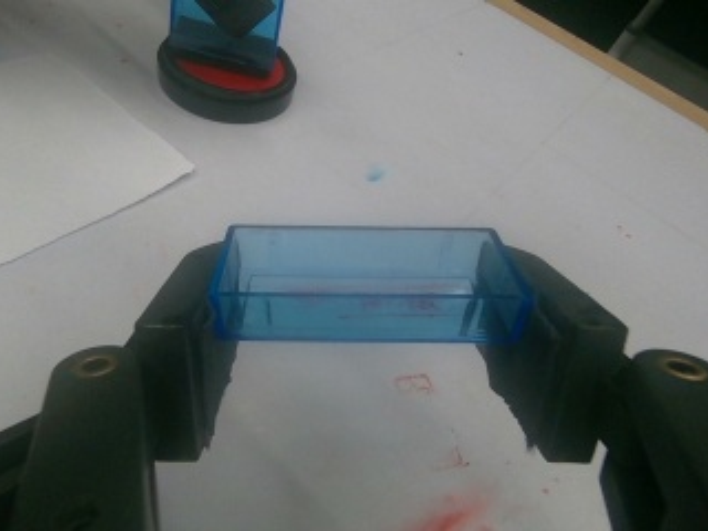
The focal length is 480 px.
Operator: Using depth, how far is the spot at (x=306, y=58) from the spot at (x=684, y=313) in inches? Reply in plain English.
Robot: Taking depth into account, the spot at (x=306, y=58) and the spot at (x=684, y=313) are 9 in apart.
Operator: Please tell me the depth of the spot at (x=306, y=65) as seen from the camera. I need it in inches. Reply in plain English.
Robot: Looking through the camera, the spot at (x=306, y=65) is about 11 in away.
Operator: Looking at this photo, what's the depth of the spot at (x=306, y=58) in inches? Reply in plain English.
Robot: In camera coordinates, the spot at (x=306, y=58) has a depth of 11 in.
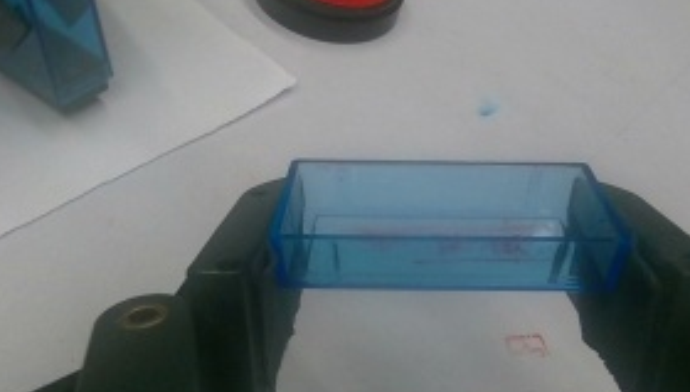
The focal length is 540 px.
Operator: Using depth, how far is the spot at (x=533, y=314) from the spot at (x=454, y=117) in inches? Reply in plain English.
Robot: Taking depth into account, the spot at (x=533, y=314) and the spot at (x=454, y=117) are 4 in apart.
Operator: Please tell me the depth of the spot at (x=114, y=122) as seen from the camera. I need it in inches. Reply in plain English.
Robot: Looking through the camera, the spot at (x=114, y=122) is about 7 in away.
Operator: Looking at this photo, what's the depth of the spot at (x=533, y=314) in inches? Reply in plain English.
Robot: In camera coordinates, the spot at (x=533, y=314) has a depth of 7 in.
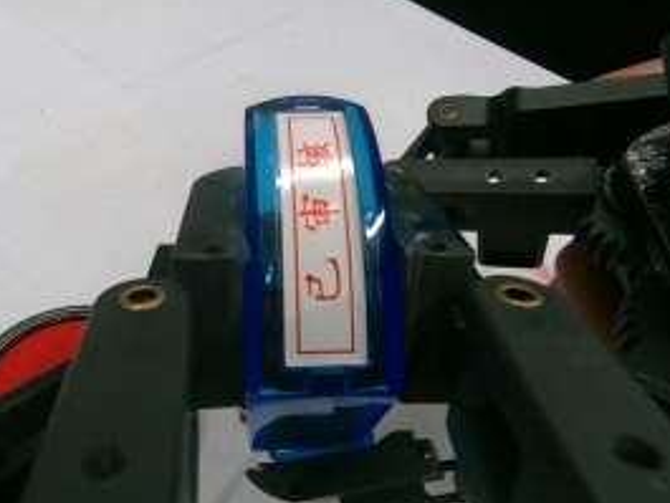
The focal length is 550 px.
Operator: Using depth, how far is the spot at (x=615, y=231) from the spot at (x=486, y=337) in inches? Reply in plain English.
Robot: Taking depth into account, the spot at (x=615, y=231) and the spot at (x=486, y=337) are 3 in apart.
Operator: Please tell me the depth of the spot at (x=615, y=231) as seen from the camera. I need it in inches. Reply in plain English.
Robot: Looking through the camera, the spot at (x=615, y=231) is about 5 in away.
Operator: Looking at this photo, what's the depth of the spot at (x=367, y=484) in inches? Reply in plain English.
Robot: In camera coordinates, the spot at (x=367, y=484) has a depth of 4 in.
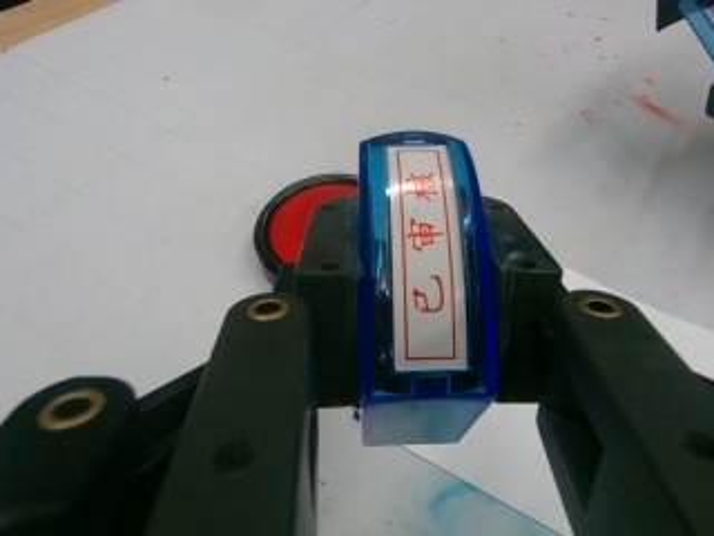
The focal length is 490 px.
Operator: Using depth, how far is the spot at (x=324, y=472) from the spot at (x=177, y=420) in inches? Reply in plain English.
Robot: Taking depth into account, the spot at (x=324, y=472) and the spot at (x=177, y=420) are 4 in apart.
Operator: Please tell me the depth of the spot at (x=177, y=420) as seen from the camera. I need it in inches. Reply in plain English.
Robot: Looking through the camera, the spot at (x=177, y=420) is about 3 in away.
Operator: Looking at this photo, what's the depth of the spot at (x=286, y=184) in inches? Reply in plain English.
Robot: In camera coordinates, the spot at (x=286, y=184) has a depth of 10 in.
